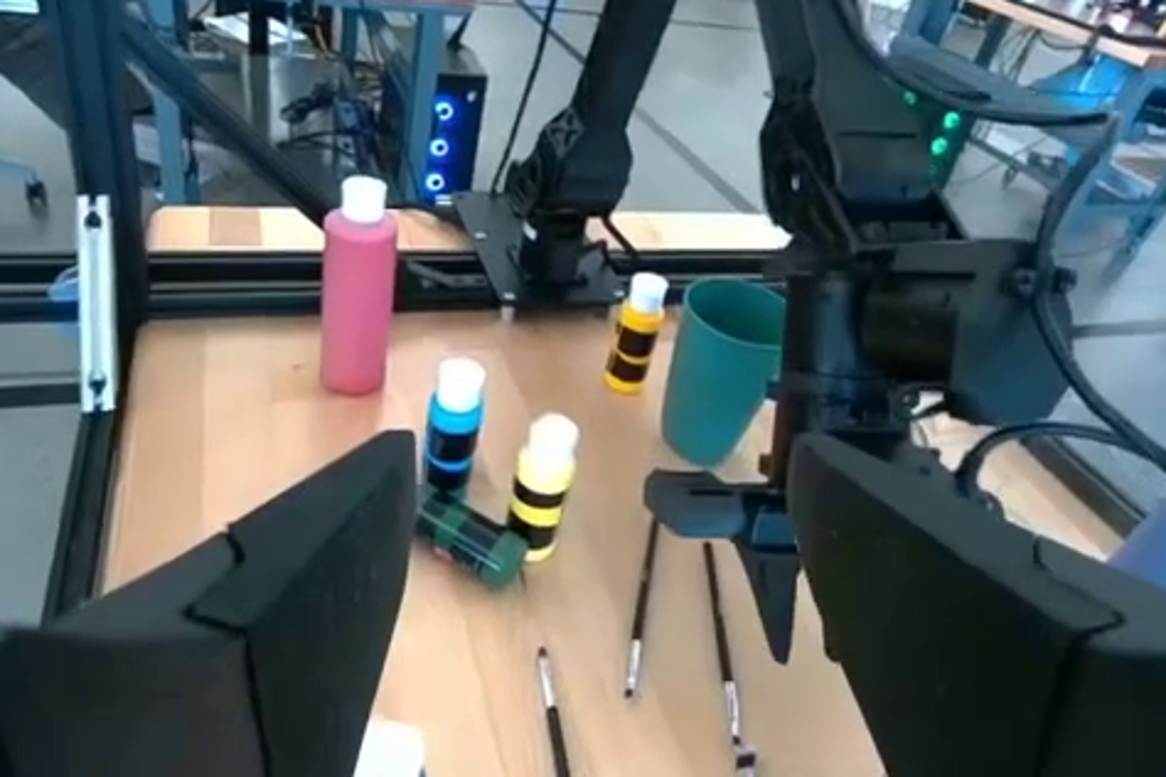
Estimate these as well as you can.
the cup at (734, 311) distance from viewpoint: 59.4 centimeters
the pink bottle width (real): 4.7 centimeters
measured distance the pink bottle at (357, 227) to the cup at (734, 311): 27.8 centimeters
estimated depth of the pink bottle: 53.2 centimeters
